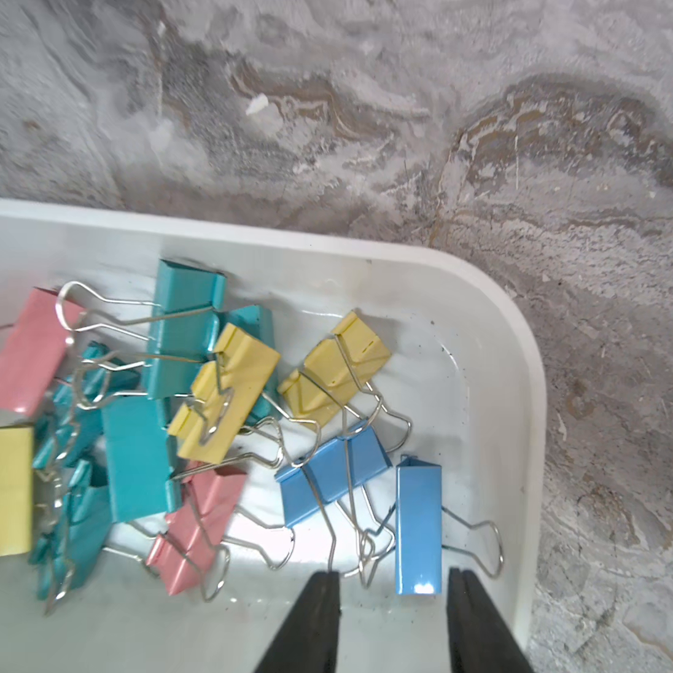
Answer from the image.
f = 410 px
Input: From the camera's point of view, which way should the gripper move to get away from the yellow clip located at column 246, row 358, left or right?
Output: Right.
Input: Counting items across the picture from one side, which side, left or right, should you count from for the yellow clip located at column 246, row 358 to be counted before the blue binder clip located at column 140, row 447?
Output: Right.
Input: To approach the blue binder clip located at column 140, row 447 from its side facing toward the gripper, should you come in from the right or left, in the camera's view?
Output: Right.
